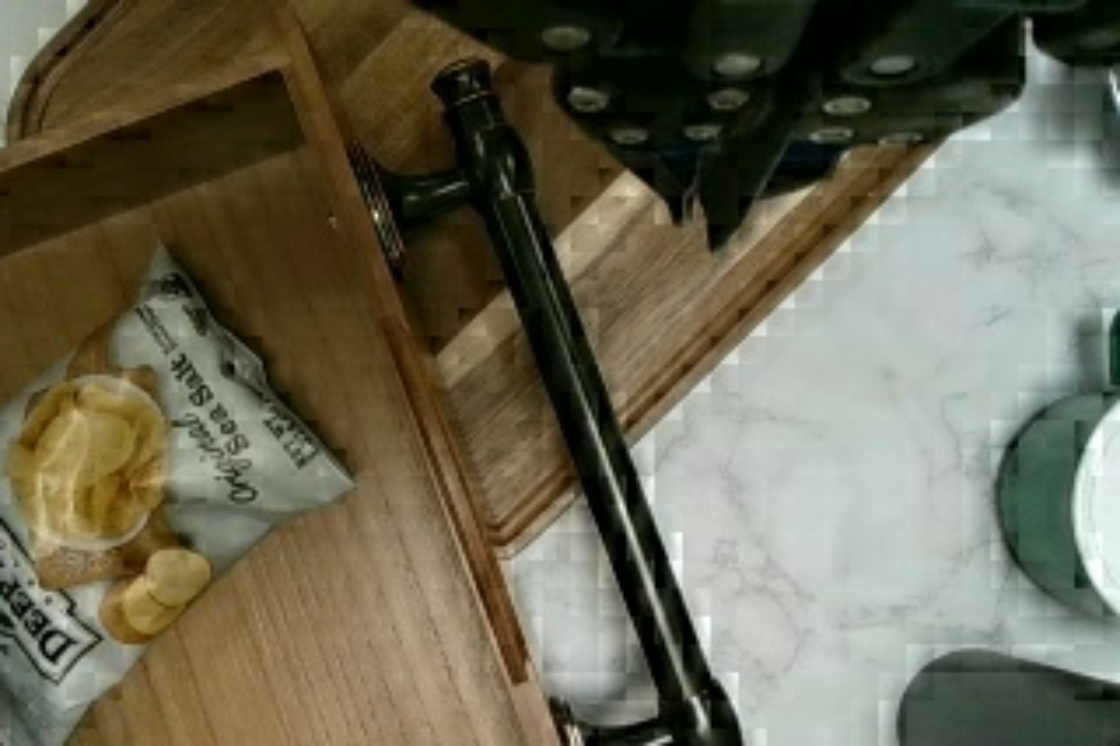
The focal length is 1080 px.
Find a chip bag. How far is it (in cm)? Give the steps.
Position in the image: (141, 467)
Edges: (0, 410), (183, 609)
Span in the image = sqrt((183 - 0)^2 + (609 - 410)^2) = 270 px
Physical span ≈ 11.0 cm
Depth = focal length * physical span / span in the image = 1080 * 11.0 / 270 = 44.0 cm
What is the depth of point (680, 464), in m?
0.49
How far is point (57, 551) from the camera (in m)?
0.43
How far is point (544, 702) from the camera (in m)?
0.38
